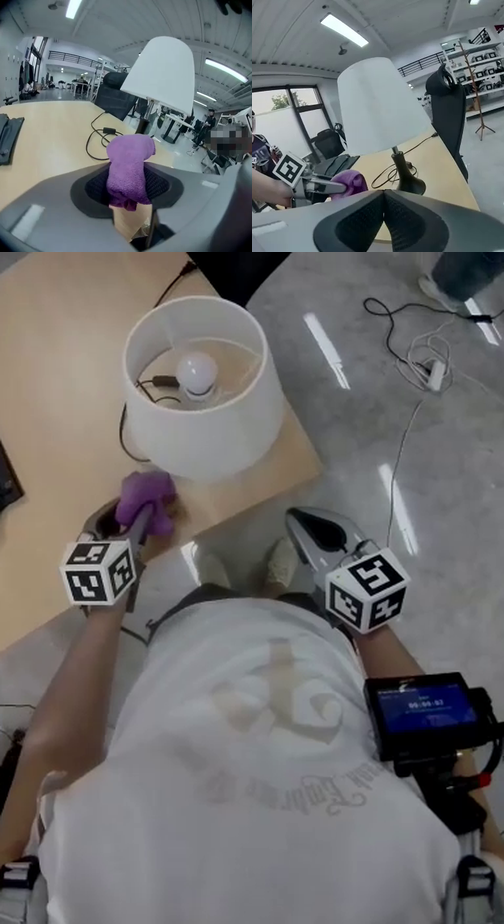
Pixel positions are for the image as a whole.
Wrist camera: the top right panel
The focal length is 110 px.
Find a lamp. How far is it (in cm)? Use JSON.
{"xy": [379, 109], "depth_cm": 18.2}
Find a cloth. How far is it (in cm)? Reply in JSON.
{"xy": [349, 184], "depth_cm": 26.9}
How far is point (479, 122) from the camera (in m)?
2.149
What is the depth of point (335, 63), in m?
2.812
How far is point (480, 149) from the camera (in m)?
1.350
